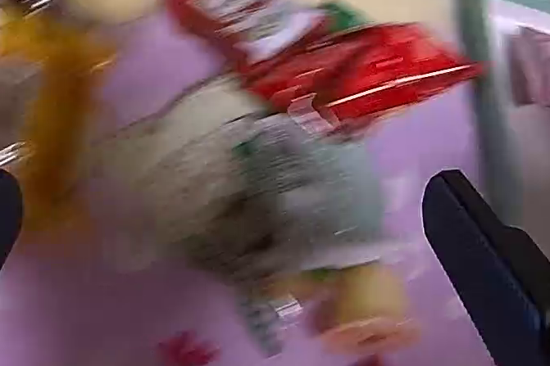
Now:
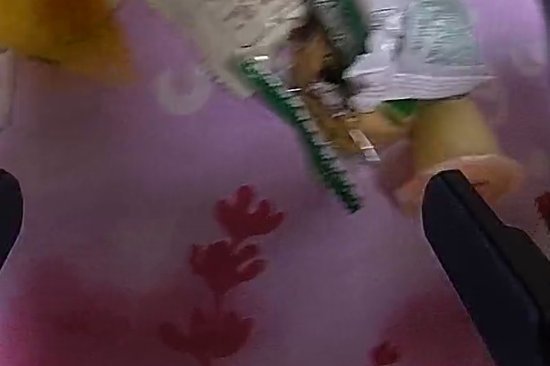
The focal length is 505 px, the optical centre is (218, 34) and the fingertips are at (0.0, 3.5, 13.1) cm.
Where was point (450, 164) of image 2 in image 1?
[357, 324]
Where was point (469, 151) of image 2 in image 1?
[377, 310]
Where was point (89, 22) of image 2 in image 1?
[60, 192]
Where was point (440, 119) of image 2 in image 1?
[355, 281]
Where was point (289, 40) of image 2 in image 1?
[228, 213]
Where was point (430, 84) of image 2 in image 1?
[343, 258]
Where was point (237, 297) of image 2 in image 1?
out of view
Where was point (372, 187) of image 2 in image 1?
[296, 332]
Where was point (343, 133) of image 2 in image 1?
[271, 291]
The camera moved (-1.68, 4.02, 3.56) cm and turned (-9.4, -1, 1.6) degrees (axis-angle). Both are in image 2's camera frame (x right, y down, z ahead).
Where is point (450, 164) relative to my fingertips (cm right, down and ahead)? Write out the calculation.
In image 1: (357, 324)
Lens distortion: noticeable, but triangulation still works here
Without the rotation = (357, 324) rotated by (9.4, 1, -1.6) degrees = (362, 220)
Shift in x = 362 - 450 = -88 px
Pixels from centre = 362 - 218 = 144 px
Depth = (focal length * move right - pixels from centre * move ahead) / shift = (505 * (-1.68) - 144 * 3.56) / (-88) = (-848.4 - 512.64) / (-88) = -1361.04 / (-88) = 15.5 cm
Right of the camera: about 7.9 cm
Down from the camera: about 4.5 cm
Offset = (right, down, depth) - fingertips = (7.9, 4.5, 15.5) - (0.0, 3.5, 13.1) = (7.9, 1.0, 2.4) cm
If I closed now, would that point be between the fingertips? no
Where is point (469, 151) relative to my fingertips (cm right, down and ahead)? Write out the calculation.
In image 1: (377, 310)
Lens distortion: noticeable, but triangulation still works here
Without the rotation = (377, 310) rotated by (9.4, 1, -1.6) degrees = (381, 207)
Shift in x = 381 - 469 = -88 px
Pixels from centre = 381 - 218 = 163 px
Depth = (focal length * move right - pixels from centre * move ahead) / shift = (505 * (-1.68) - 163 * 3.56) / (-88) = (-848.4 - 580.28) / (-88) = -1428.68 / (-88) = 16.2 cm
Right of the camera: about 9.0 cm
Down from the camera: about 4.2 cm
Offset = (right, down, depth) - fingertips = (9.0, 4.2, 16.2) - (0.0, 3.5, 13.1) = (9.0, 0.7, 3.1) cm
If I closed now, would that point be between the fingertips? no
